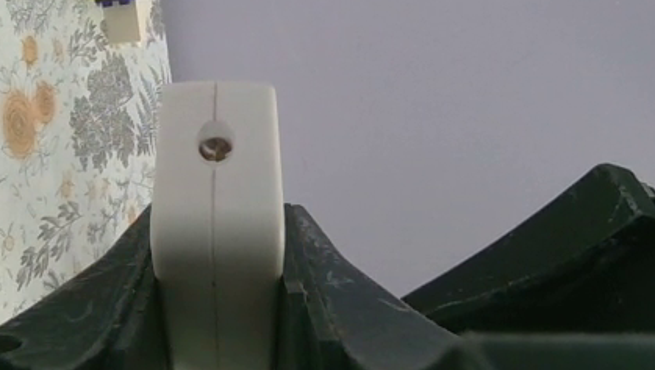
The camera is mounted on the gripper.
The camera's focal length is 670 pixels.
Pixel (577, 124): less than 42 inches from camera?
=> yes
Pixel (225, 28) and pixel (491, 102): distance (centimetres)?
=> 32.1 centimetres
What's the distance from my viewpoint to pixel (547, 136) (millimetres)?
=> 807 millimetres
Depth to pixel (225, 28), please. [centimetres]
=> 78.3 centimetres
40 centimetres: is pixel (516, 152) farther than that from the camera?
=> yes
